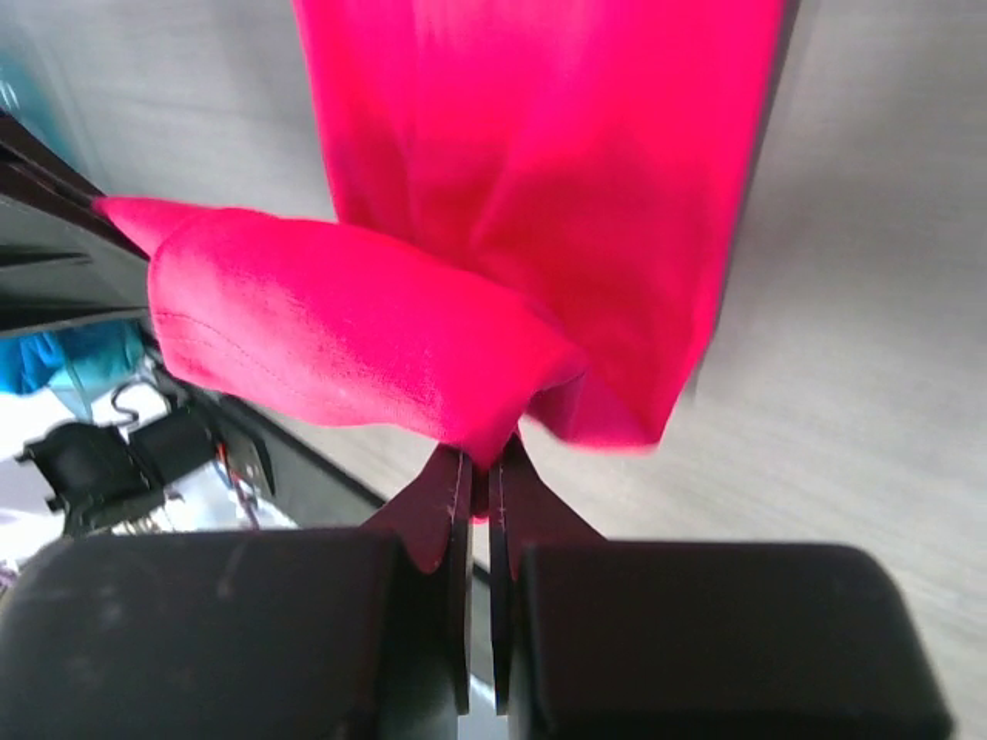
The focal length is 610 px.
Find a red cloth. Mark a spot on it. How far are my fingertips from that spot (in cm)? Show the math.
Where the fingertips would meet: at (484, 442), depth ≈ 14.9 cm
Red cloth: at (546, 153), depth ≈ 18.3 cm
Forward = object depth − fingertip depth = 18.3 − 14.9 = 3.4 cm
Right of the fingertips ≈ 1.8 cm
Down from the fingertips ≈ -8.4 cm
Total distance = √(forward² + right² + down²) = √(3.4² + 1.8² + (-8.4)²) = 9.2 cm
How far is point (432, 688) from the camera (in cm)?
6.9
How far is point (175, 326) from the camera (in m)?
0.175
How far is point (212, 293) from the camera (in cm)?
16.3
